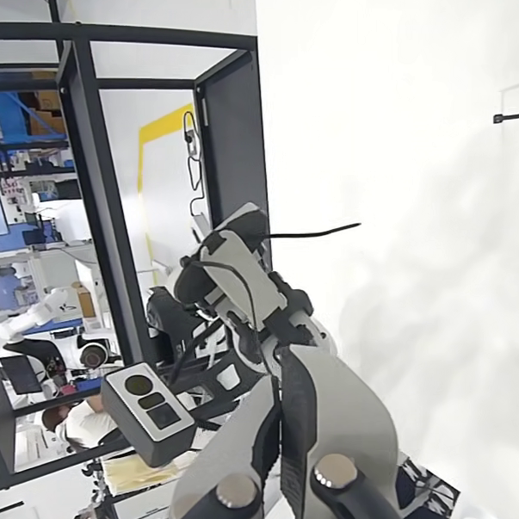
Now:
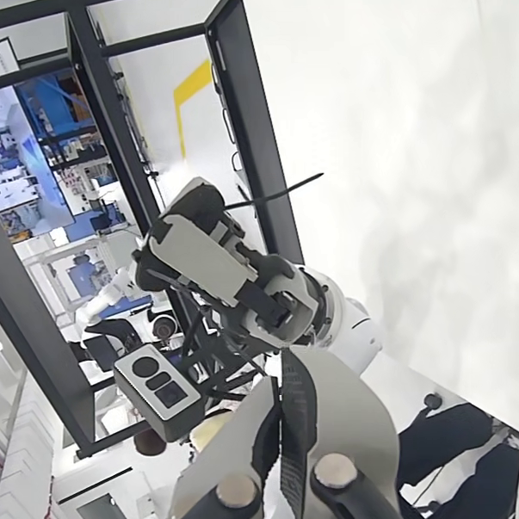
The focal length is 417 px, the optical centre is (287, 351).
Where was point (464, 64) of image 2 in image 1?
[469, 187]
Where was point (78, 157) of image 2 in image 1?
[25, 169]
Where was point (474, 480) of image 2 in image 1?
out of view
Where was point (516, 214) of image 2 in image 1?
[495, 315]
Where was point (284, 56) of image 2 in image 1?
[294, 134]
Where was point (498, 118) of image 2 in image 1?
[491, 236]
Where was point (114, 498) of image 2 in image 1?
out of view
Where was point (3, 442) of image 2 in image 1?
out of view
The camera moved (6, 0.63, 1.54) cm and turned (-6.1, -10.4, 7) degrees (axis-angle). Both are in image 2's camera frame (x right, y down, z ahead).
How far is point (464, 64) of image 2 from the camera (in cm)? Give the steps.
In image 1: (469, 187)
Lens distortion: too large to triangulate
Depth by eye ≈ 24.6 cm
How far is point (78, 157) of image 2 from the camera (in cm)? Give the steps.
In image 1: (25, 169)
Lens distortion: too large to triangulate
Depth by eye ≈ 296.4 cm
